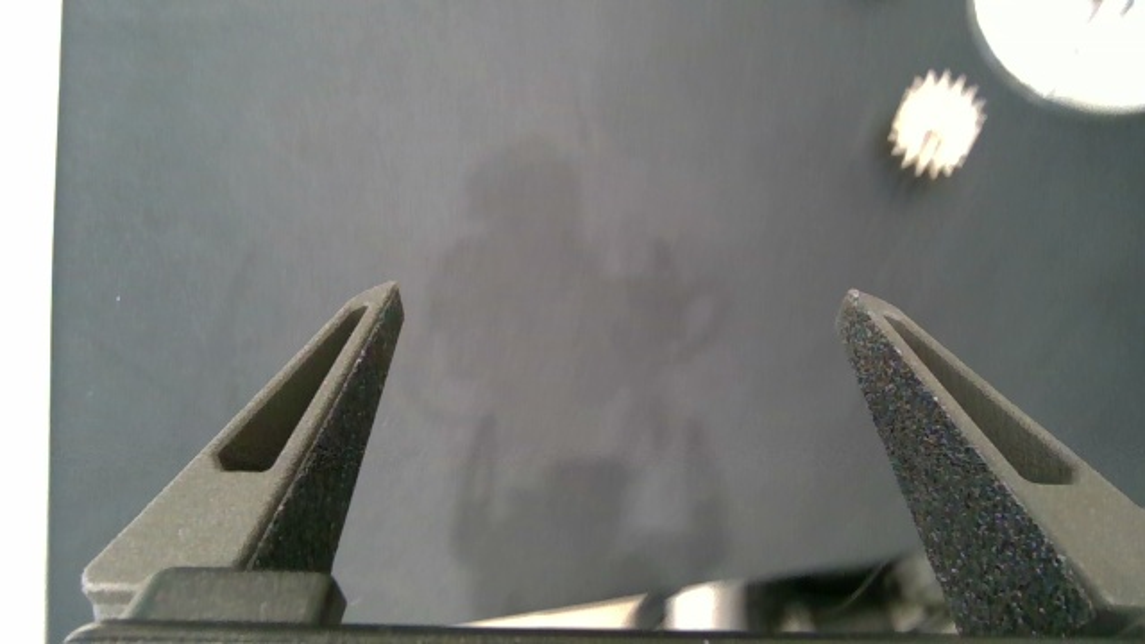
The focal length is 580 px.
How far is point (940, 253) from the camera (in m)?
0.315
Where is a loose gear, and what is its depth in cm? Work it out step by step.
Location: (938, 122)
Opposite edges: (898, 107), (974, 142)
Span in pixels = sqrt((974 - 898)^2 + (142 - 107)^2) = 84 px
Real span ≈ 4.4 cm
Depth = focal length * real span / span in pixels = 580 * 4.4 / 84 = 30.4 cm
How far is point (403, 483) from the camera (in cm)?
28.7
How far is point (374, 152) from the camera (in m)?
0.319
